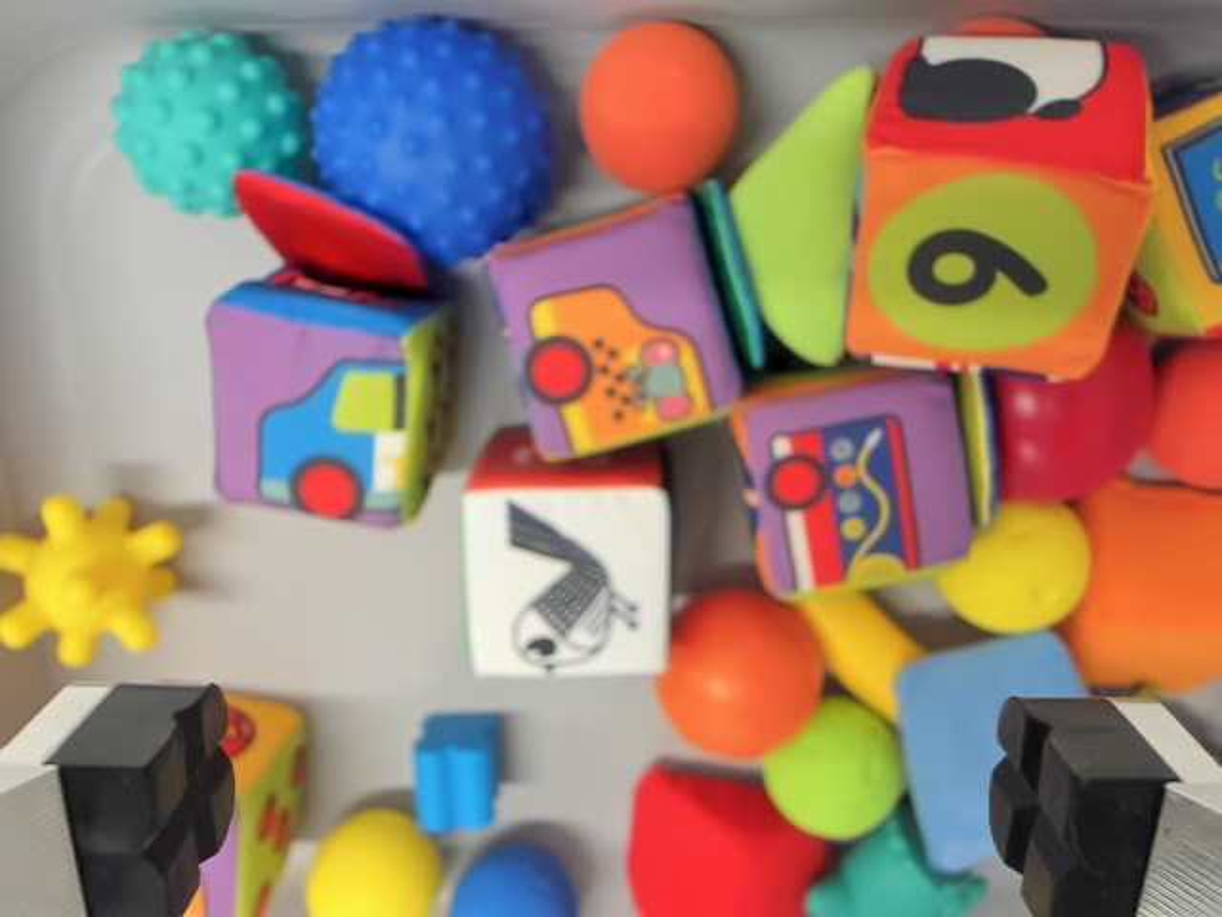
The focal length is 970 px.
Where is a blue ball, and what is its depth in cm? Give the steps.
Position in the image: (430, 115)
Edges: (381, 217), (500, 42)
Size in pixels = sqrt((500 - 381)^2 + (217 - 42)^2) = 212 px
Real size ≈ 7.4 cm
Distance = focal length * real size / size in pixels = 970 * 7.4 / 212 = 33.9 cm
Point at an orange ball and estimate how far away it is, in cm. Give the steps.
Position in the image: (659, 90)
Edges: (581, 106), (737, 106)
Size in pixels = 737 - 581 = 156 px
Real size ≈ 5.7 cm
Distance = focal length * real size / size in pixels = 970 * 5.7 / 156 = 35.4 cm
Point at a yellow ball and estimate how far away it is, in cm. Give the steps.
Position in the image: (375, 868)
Edges: (314, 862), (440, 862)
Size in pixels = 440 - 314 = 126 px
Real size ≈ 5.6 cm
Distance = focal length * real size / size in pixels = 970 * 5.6 / 126 = 43.1 cm
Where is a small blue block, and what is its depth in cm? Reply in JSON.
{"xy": [951, 692], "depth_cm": 39.6}
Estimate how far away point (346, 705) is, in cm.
46.7
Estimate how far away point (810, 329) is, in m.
0.344
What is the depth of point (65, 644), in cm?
40.9
